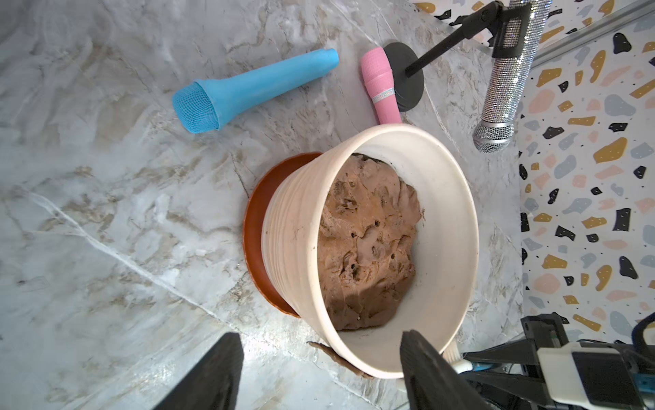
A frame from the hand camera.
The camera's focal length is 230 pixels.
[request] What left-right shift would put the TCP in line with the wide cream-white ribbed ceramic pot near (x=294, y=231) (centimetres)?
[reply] left by 2.2
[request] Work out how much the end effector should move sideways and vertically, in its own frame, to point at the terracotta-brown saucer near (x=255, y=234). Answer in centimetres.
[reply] left by 8.7 / down by 6.8
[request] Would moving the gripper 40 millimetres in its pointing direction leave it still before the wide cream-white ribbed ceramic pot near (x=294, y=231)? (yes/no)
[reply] Yes.
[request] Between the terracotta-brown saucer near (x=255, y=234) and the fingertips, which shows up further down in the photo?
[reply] The fingertips.
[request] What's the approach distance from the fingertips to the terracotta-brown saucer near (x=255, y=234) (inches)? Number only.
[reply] 7.5
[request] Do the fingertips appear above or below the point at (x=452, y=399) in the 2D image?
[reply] Above.
